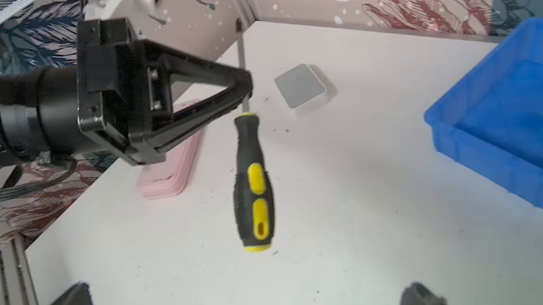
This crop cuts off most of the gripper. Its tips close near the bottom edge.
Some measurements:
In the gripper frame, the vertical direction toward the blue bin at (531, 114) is down.
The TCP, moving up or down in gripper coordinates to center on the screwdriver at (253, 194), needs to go 0.04 metres down.
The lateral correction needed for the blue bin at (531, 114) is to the right.
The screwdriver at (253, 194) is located 0.10 metres from the end effector's fingertips.
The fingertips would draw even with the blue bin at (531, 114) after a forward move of 0.27 metres.
